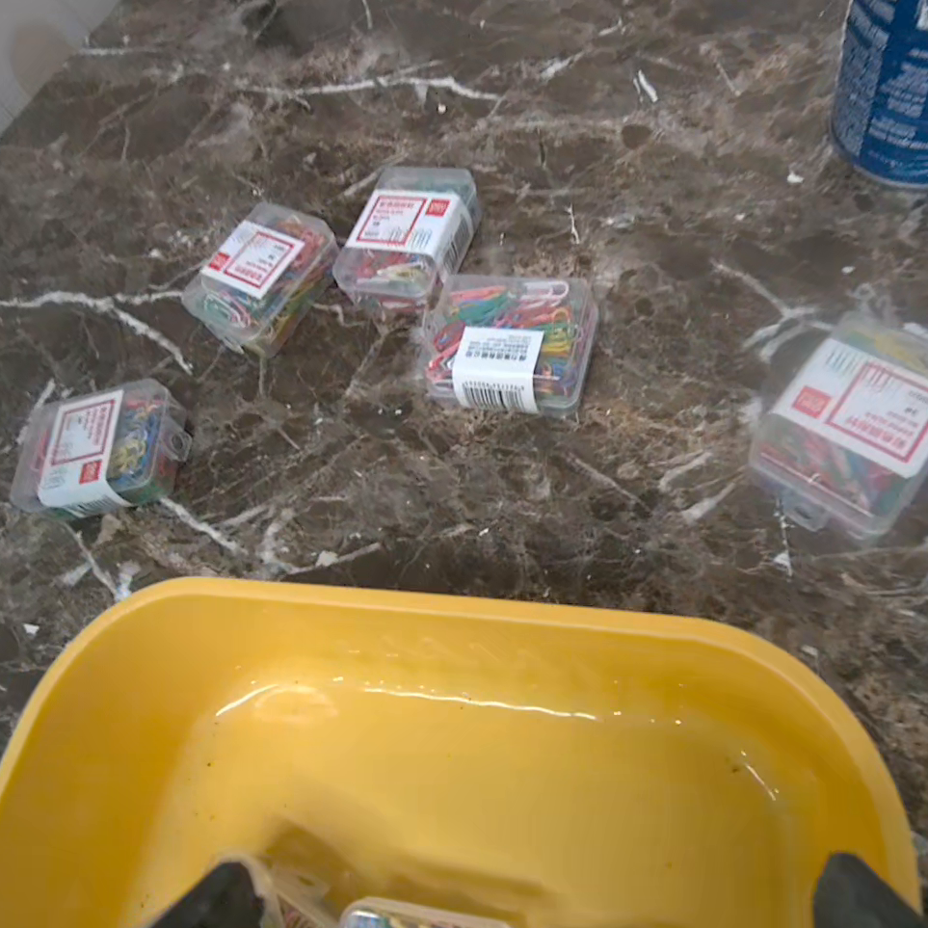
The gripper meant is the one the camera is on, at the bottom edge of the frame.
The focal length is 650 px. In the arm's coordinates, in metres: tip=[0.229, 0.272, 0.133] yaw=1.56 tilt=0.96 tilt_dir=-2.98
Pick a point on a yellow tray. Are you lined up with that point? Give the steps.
Yellow tray: at (601, 777)
Where the gripper would land if lowered straight down: (632, 890)
Gap right in the image ≈ -0.008 m
Gap up in the image ≈ 0.030 m
Image right, in the arm's axes = (cos(yaw), sin(yaw)) = (cos(1.56), sin(1.56)) = (0.011, 1.000)
Image up, in the arm's axes = (-sin(yaw), cos(yaw)) = (-1.000, 0.011)
Move = gap right × image right + gap up × image up = -0.008 × (0.011, 1.000) + 0.030 × (-1.000, 0.011) = (-0.030, -0.008) m
New position = tip + move = (0.229, 0.272) + (-0.030, -0.008) = (0.199, 0.264) m
Distance to move = √((-0.030)² + (-0.008)²) = 0.031 m
Lined up (within 0.02 m)? 0.031 ≥ 0.02, so no
